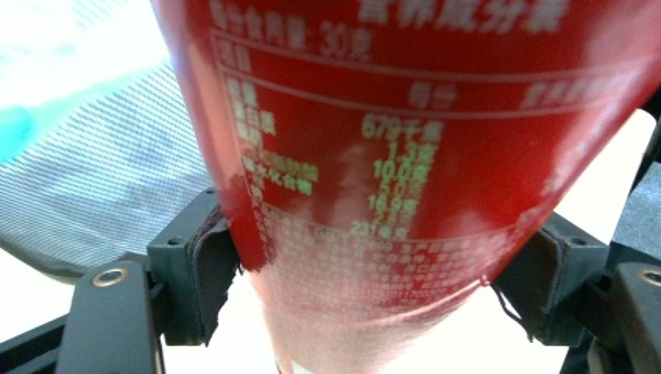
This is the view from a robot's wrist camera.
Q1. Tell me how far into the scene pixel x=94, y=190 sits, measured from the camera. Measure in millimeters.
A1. 213 millimeters.

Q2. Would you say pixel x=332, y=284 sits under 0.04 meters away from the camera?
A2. No.

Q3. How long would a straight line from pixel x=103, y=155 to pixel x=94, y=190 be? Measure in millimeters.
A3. My estimate is 29 millimeters.

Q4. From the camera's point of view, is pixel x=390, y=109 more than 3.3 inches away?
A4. No.

